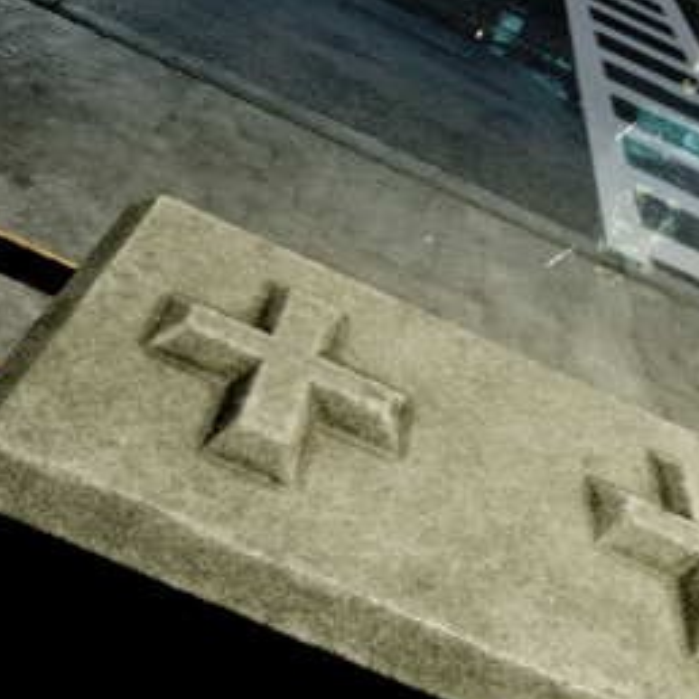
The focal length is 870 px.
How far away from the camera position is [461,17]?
11248 millimetres

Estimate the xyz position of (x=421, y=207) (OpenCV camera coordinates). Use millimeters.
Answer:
(537, -1087, 6465)

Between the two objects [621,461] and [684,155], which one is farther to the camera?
[684,155]

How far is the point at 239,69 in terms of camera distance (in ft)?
24.7

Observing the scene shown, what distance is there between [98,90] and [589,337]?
3817 millimetres

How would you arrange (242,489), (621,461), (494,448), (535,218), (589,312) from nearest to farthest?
(242,489), (494,448), (621,461), (589,312), (535,218)

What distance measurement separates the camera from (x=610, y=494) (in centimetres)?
193

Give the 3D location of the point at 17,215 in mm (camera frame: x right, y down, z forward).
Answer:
(-1803, -736, 4615)

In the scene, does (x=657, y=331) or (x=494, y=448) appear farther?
(x=657, y=331)

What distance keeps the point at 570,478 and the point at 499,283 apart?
4.28m

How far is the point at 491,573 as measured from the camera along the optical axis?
1.67 metres

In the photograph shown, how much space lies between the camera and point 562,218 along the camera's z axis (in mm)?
7943

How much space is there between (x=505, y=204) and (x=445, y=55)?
145 inches

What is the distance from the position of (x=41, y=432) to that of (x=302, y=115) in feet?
18.4

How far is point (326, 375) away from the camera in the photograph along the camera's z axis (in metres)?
1.79

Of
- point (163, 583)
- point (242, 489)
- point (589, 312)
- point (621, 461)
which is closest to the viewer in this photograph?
point (163, 583)

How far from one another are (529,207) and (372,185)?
2050 millimetres

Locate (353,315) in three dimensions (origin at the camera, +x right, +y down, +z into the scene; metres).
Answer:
(0.01, -0.09, 2.06)

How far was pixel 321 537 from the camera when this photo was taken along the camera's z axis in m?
1.57

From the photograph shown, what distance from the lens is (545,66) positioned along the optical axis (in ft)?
36.4

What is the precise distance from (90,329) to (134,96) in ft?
15.6

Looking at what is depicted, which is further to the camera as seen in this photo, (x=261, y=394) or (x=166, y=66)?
(x=166, y=66)

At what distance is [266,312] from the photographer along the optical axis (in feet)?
6.28
